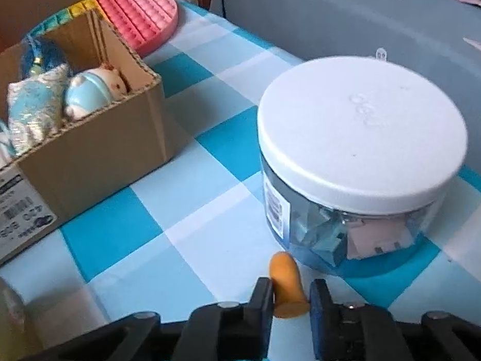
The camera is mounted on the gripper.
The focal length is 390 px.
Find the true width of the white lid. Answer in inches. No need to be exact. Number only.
4
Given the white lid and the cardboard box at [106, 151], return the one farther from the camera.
cardboard box
